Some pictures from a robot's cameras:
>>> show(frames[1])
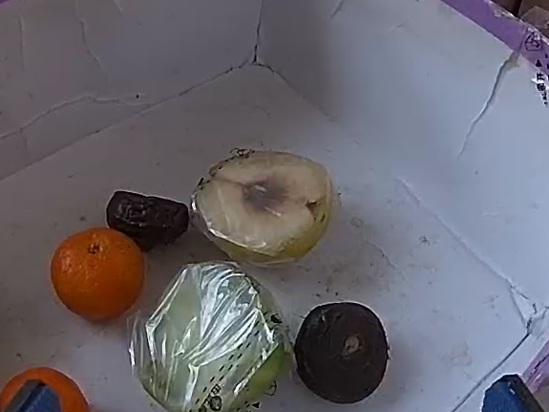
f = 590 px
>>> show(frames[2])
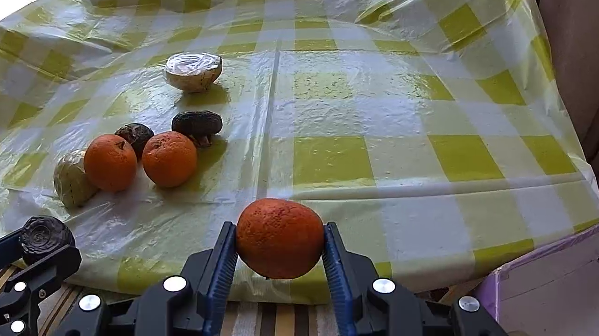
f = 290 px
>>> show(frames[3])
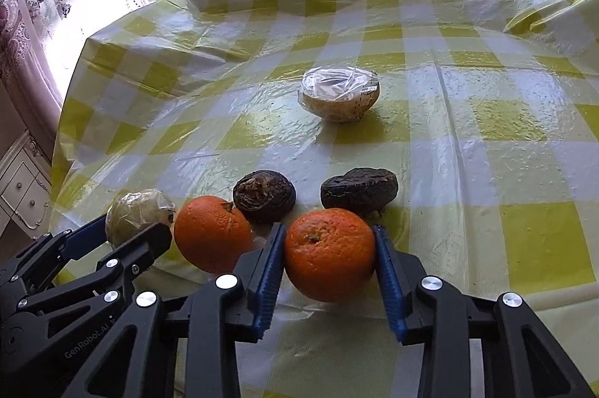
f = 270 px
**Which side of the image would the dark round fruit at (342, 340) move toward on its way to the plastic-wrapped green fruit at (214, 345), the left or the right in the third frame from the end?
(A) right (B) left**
(B) left

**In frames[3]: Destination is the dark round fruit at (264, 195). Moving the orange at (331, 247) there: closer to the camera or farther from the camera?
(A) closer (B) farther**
(B) farther

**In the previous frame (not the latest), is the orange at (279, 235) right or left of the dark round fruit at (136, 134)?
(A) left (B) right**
(B) right

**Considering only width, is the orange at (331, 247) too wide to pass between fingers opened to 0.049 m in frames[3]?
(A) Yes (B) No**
(B) No

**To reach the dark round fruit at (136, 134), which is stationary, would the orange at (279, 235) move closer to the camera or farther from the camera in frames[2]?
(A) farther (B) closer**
(A) farther

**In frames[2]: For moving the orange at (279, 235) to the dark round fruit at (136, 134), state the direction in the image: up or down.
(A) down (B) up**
(B) up

